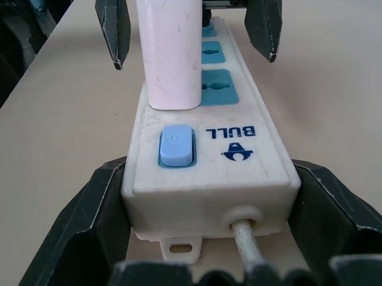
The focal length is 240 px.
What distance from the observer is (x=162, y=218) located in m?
0.077

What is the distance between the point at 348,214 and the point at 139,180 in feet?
0.186

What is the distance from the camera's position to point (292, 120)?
153 millimetres

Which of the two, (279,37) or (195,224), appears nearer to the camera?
(195,224)

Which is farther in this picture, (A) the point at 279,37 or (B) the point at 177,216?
(A) the point at 279,37

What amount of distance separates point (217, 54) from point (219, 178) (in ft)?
0.291

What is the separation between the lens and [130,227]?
0.081m

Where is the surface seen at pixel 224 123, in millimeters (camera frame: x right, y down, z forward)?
(13, -7, 92)

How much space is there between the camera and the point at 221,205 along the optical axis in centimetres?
7.6

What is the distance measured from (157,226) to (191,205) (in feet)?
0.049

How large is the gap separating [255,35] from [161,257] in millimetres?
123

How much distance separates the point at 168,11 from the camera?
0.077 metres

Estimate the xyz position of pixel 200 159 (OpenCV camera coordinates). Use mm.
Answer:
(3, 5, 79)

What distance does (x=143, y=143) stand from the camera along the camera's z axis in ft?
0.282

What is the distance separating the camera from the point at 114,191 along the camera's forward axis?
70 mm

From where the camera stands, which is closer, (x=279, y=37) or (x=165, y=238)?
(x=165, y=238)

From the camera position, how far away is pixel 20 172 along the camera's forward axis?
12.7 centimetres
